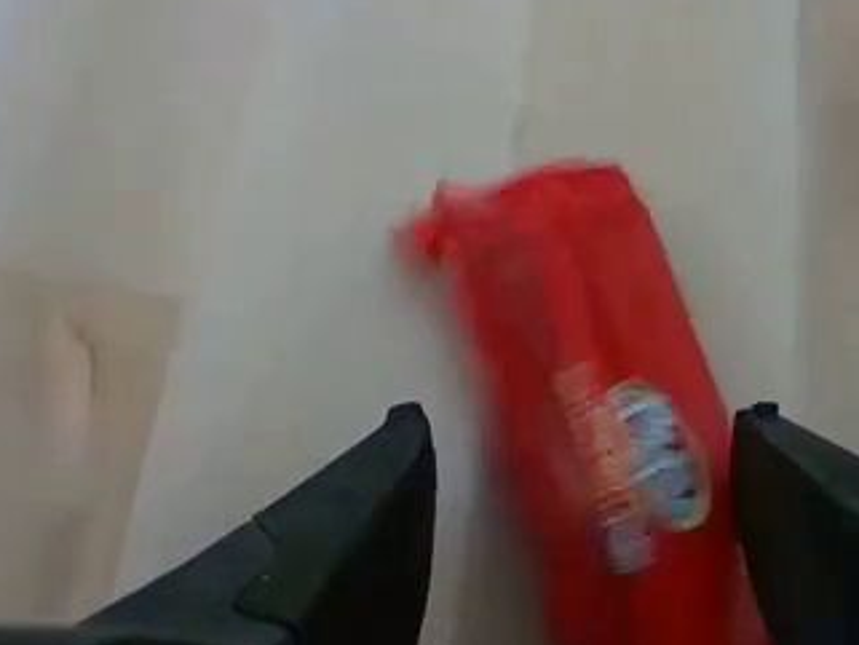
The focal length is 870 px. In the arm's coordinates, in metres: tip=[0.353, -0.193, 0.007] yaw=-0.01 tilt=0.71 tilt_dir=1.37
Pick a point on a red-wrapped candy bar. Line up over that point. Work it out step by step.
Red-wrapped candy bar: pixel (614, 472)
Going straight down, the gripper lands at: (587, 445)
Offset right in the image ≈ 0.002 m
Offset up in the image ≈ -0.004 m
Image right, in the arm's axes = (cos(yaw), sin(yaw)) = (cos(-0.01), sin(-0.01)) = (1.000, -0.010)
Image up, in the arm's axes = (-sin(yaw), cos(yaw)) = (0.010, 1.000)
Move = offset right * image right + offset up * image up = 0.002 * (1.000, -0.010) + (-0.004) * (0.010, 1.000) = (0.002, -0.004) m
Goal = tip + move = (0.353, -0.193) + (0.002, -0.004) = (0.355, -0.197) m
Length of the move = sqrt(0.002^2 + (-0.004)^2) = 0.004 m
Lined up before moving (within 0.02 m)? 0.004 < 0.02, so yes
